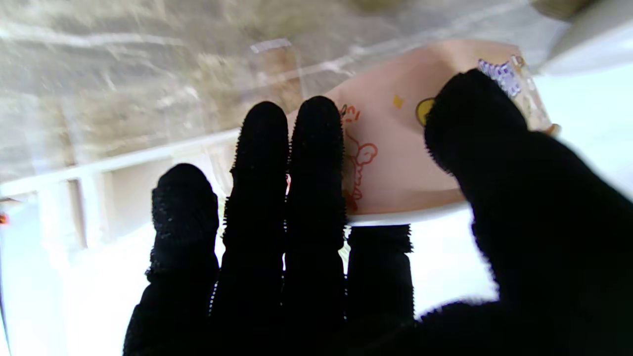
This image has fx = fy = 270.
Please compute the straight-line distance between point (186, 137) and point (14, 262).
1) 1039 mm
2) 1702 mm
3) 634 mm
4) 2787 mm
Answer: 3) 634 mm
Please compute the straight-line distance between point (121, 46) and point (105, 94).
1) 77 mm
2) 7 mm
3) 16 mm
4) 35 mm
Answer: 1) 77 mm
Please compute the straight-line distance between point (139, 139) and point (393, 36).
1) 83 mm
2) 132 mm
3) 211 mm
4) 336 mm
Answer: 4) 336 mm
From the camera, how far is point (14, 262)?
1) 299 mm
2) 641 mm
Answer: 2) 641 mm
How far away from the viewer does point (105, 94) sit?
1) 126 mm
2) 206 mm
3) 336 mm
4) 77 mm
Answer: 2) 206 mm
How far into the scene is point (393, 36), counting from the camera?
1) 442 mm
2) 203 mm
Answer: 2) 203 mm
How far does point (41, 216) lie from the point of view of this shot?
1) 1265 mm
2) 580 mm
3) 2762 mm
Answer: 2) 580 mm
